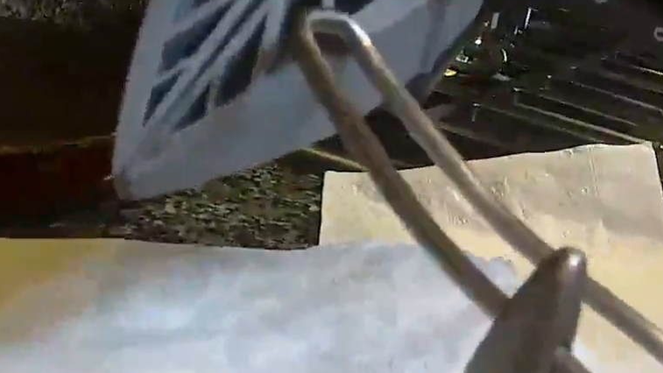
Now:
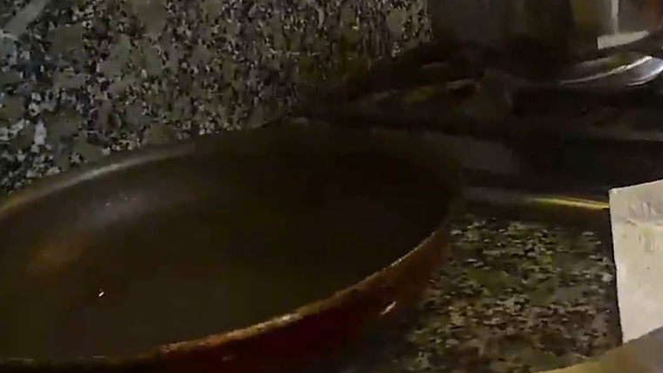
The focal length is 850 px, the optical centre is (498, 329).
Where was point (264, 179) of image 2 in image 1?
[38, 65]
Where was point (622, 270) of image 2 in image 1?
[324, 206]
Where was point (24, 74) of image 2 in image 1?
out of view
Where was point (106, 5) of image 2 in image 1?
out of view
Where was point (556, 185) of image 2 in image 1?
hidden
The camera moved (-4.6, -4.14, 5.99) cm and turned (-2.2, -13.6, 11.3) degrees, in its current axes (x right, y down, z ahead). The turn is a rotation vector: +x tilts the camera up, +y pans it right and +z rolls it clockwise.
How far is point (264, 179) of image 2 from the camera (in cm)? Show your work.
Same point in image 1: (38, 65)
Lens distortion: too large to triangulate
Depth by eye ≈ 38.5 cm
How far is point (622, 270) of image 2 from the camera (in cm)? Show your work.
Same point in image 1: (324, 206)
Lens distortion: small
Without the rotation = (324, 206) rotated by (2.2, 13.6, -11.3) degrees = (503, 192)
Disparity in x = 503 - 622 = -119 px
Pixels from centre = 503 - 498 = 5 px
Depth = (focal length × move right - pixels from centre × move ahead) / disparity = (850 × (-4.6) - 5 × 5.99) / (-119) = (-3910 - 29.95) / (-119) = -3939.95 / (-119) = 33.1 cm
